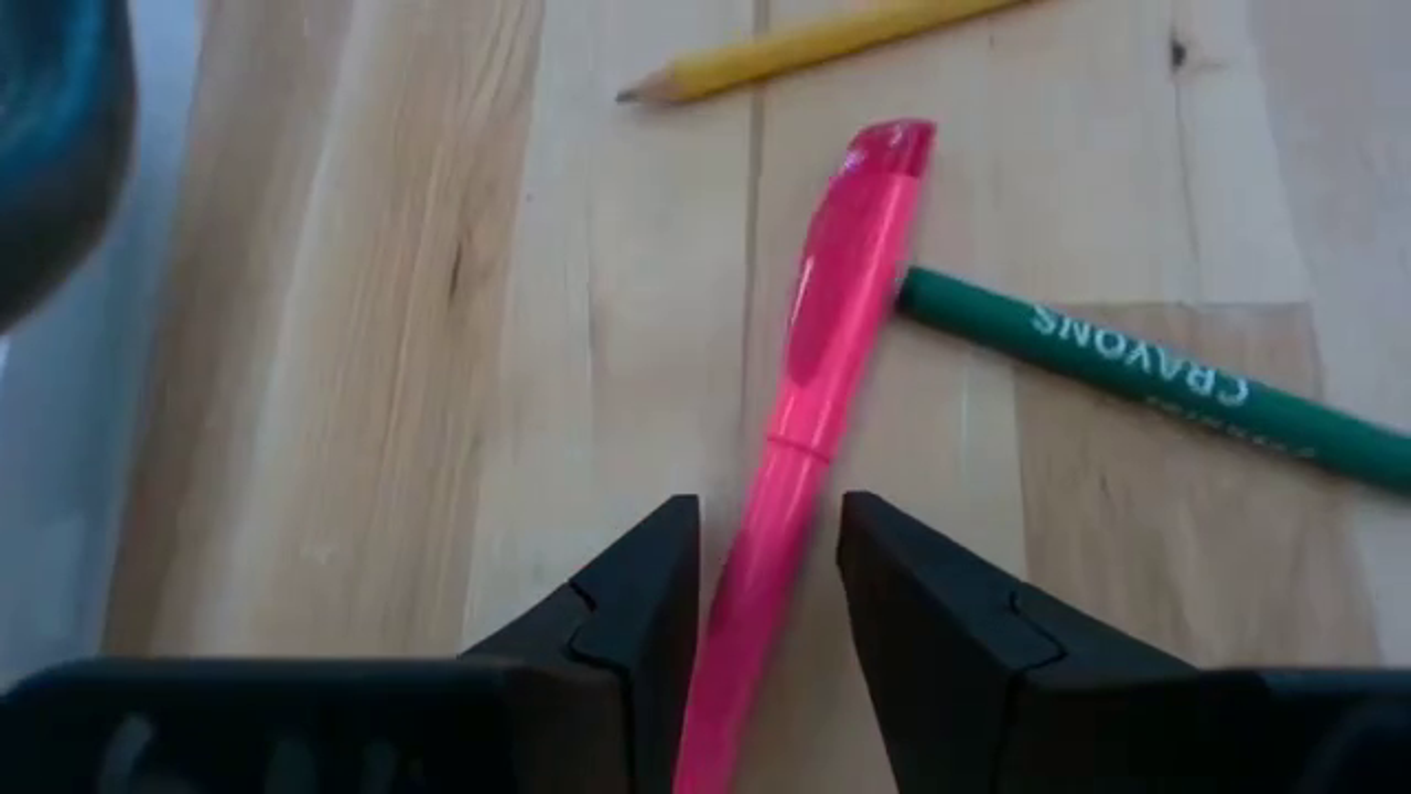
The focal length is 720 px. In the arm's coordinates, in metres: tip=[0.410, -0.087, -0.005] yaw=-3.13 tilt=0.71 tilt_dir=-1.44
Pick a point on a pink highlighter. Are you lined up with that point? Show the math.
Pink highlighter: at (854, 250)
Going straight down, the gripper lands at: (776, 529)
Gap right in the picture: about 0.014 m
Gap up in the picture: about 0.041 m
Picture right, in the arm's axes = (cos(yaw), sin(yaw)) = (cos(-3.13), sin(-3.13)) = (-1.000, -0.012)
Picture up, in the arm's axes = (-sin(yaw), cos(yaw)) = (0.012, -1.000)
Move = gap right * picture right + gap up * picture up = 0.014 * (-1.000, -0.012) + 0.041 * (0.012, -1.000) = (-0.014, -0.041) m
New position = tip + move = (0.410, -0.087) + (-0.014, -0.041) = (0.396, -0.128) m
Distance to move = sqrt((-0.014)^2 + (-0.041)^2) = 0.043 m
Lined up (within 0.02 m)? 0.043 >= 0.02, so no
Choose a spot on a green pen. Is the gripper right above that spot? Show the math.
Green pen: at (1085, 351)
Going straight down, the gripper lands at: (776, 529)
Gap right in the picture: about 0.047 m
Gap up in the picture: about 0.024 m
Picture right, in the arm's axes = (cos(yaw), sin(yaw)) = (cos(-3.13), sin(-3.13)) = (-1.000, -0.012)
Picture up, in the arm's axes = (-sin(yaw), cos(yaw)) = (0.012, -1.000)
Move = gap right * picture right + gap up * picture up = 0.047 * (-1.000, -0.012) + 0.024 * (0.012, -1.000) = (-0.047, -0.025) m
New position = tip + move = (0.410, -0.087) + (-0.047, -0.025) = (0.363, -0.112) m
Distance to move = sqrt((-0.047)^2 + (-0.025)^2) = 0.053 m
Lined up (within 0.02 m)? 0.053 >= 0.02, so no
